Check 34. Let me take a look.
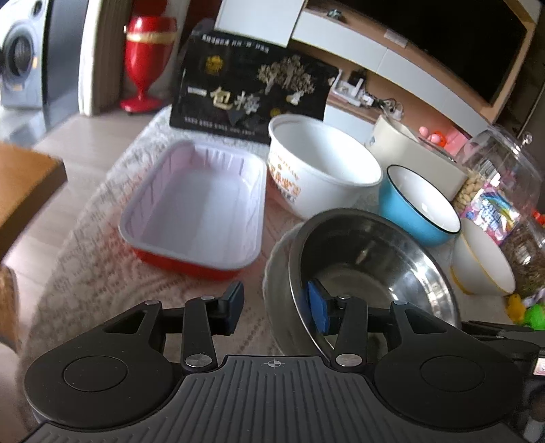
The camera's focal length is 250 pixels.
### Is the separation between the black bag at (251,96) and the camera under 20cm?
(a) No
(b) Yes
a

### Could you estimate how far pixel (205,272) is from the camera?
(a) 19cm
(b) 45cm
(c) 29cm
a

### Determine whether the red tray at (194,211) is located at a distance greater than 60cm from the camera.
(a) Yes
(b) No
b

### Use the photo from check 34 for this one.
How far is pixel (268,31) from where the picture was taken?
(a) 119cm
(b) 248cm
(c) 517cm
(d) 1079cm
a

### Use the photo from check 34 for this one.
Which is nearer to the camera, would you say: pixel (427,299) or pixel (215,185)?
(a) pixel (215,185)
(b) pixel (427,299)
b

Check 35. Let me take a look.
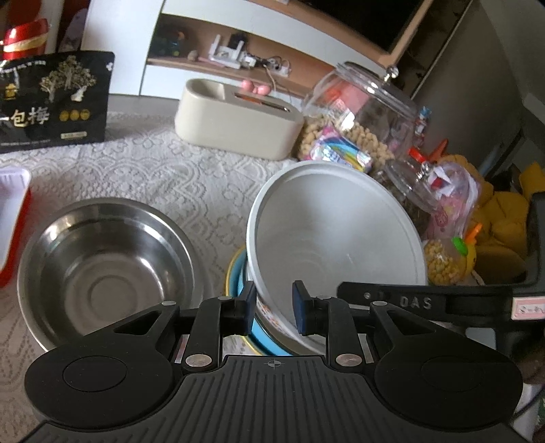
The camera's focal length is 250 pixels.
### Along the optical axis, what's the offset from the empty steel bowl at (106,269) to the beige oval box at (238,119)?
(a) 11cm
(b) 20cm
b

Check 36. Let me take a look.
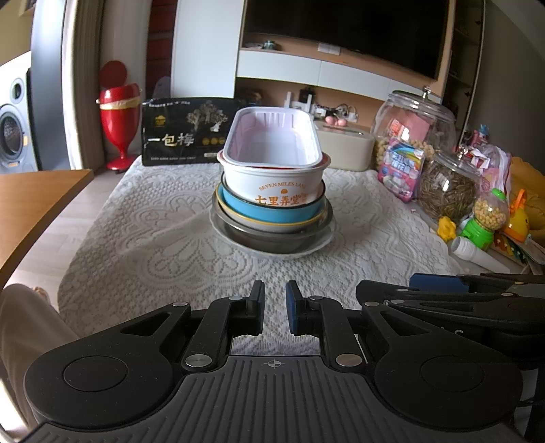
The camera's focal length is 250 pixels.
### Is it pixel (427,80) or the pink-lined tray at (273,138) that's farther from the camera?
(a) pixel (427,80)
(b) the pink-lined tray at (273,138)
a

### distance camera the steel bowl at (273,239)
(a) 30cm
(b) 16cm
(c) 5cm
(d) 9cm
a

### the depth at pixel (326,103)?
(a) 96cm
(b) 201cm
b

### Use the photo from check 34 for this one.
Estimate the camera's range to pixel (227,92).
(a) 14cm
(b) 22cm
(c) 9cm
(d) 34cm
d

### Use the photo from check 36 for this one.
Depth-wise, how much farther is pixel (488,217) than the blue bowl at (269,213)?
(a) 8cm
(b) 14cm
a

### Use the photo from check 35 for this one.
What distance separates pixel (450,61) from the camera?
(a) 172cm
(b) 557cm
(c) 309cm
a

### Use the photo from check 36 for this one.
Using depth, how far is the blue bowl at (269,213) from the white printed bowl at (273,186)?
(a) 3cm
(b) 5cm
a

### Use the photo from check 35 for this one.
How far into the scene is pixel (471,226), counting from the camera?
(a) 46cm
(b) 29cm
a

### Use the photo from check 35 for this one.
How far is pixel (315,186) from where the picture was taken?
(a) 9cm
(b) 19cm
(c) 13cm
b

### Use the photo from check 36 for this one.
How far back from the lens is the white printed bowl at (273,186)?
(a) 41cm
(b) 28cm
b

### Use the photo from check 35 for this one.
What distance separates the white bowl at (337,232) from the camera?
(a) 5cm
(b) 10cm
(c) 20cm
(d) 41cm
c

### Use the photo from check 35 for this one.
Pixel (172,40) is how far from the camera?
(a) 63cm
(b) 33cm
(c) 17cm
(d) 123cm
d

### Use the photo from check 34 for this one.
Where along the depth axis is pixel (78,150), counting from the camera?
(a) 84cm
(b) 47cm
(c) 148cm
a

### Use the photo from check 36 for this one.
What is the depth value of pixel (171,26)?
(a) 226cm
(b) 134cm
b

